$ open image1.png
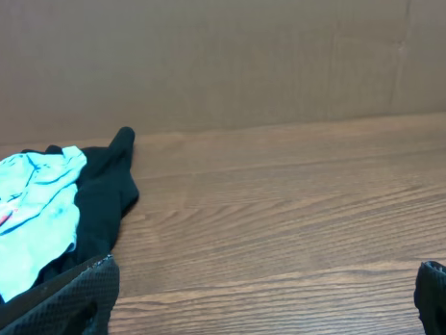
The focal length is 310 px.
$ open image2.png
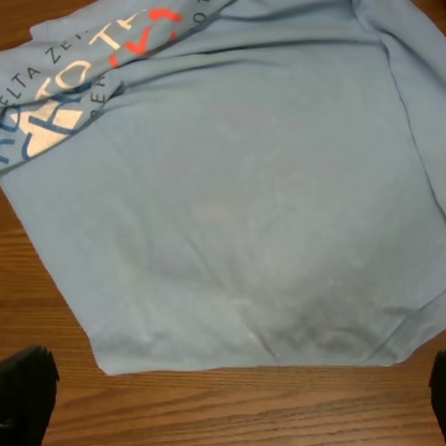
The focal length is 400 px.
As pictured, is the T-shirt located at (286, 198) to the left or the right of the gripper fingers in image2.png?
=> right
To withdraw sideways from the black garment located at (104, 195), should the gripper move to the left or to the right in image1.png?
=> right
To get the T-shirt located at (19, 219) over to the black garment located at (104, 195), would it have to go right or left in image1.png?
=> right
